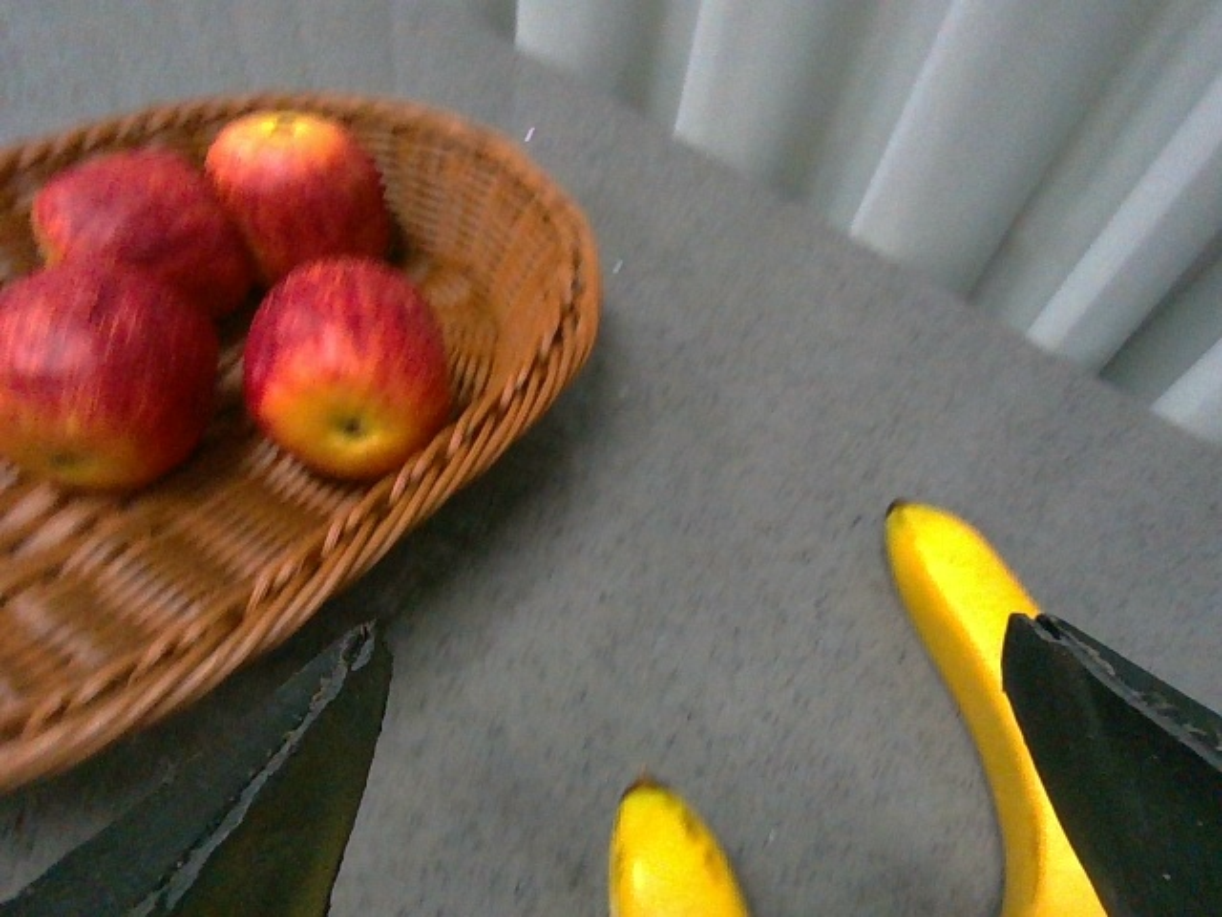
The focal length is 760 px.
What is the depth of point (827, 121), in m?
0.47
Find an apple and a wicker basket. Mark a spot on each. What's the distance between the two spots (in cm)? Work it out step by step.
Apple: pixel (346, 377), depth ~ 23.2 cm
Wicker basket: pixel (142, 597), depth ~ 23.8 cm
Difference in the image plane ~ 9.6 cm
Depth difference = 23.8 - 23.2 = 0.6 cm
Straight-line distance = sqrt(difference in the image plane**2 + depth difference**2) = sqrt(9.6**2 + 0.6**2) = 9.6 cm
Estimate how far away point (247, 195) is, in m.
0.28
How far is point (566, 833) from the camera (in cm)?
22.8
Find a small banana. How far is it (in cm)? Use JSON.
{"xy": [961, 593], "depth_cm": 26.1}
